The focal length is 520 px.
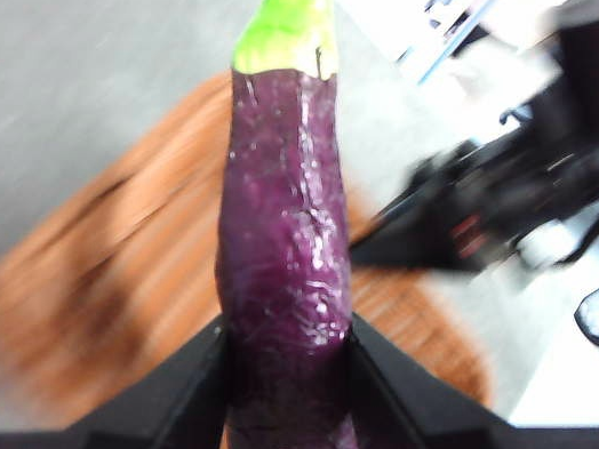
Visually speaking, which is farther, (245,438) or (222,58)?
(222,58)

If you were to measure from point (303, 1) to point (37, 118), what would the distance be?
500mm

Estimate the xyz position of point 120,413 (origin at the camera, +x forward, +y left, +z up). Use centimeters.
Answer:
(8.2, 2.9, -3.0)

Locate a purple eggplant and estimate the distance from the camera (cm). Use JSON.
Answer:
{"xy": [284, 259], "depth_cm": 10.6}

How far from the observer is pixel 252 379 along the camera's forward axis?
113mm

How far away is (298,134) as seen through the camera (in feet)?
0.36

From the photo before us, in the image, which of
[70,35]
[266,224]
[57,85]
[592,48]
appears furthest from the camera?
[70,35]

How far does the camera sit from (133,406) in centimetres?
8.5

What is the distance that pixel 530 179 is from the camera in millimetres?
283

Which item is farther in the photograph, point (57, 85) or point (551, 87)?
point (57, 85)

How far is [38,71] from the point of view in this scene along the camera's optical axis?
0.57 m

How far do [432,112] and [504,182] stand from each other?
0.71 meters

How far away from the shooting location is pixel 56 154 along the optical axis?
0.52m

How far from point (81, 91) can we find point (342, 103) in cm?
40.2

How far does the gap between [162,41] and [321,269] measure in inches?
26.48

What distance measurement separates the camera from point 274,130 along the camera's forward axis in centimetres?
10.9

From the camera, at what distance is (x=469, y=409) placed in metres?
0.09

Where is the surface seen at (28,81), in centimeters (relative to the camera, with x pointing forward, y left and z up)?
(55.3, 29.1, 15.3)
